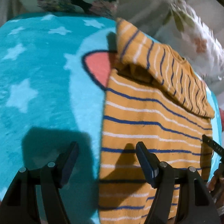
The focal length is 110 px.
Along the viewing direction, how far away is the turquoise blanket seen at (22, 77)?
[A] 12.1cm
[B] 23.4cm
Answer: A
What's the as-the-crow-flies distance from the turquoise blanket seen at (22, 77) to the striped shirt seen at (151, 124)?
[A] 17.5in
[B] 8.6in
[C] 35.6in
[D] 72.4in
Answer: B
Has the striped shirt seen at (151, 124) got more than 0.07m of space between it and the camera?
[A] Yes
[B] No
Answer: A
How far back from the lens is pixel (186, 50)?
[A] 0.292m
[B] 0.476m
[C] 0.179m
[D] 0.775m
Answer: A
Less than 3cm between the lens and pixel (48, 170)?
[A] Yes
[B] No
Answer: B
